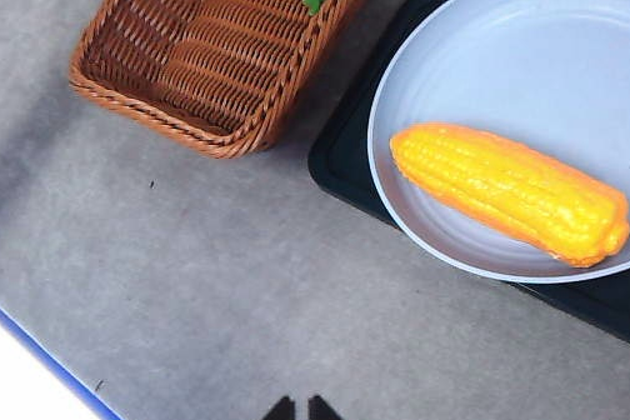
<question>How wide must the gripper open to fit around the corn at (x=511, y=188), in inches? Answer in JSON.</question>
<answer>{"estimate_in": 1.8}</answer>
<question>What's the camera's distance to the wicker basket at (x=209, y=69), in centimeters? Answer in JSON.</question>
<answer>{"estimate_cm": 44.8}</answer>
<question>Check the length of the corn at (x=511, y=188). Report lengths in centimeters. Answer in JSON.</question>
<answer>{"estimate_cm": 13.4}</answer>
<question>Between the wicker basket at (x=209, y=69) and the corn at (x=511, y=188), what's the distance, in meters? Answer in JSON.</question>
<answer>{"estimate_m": 0.268}</answer>
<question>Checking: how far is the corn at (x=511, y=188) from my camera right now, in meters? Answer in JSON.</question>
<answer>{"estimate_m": 0.289}</answer>
